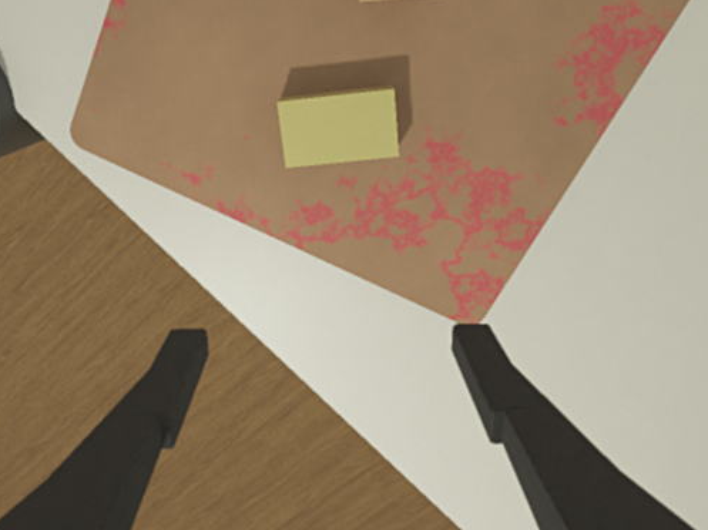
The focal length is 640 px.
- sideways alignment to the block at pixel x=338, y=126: 0.7 cm to the right
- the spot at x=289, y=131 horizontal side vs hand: left
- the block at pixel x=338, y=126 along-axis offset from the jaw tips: 25.8 cm
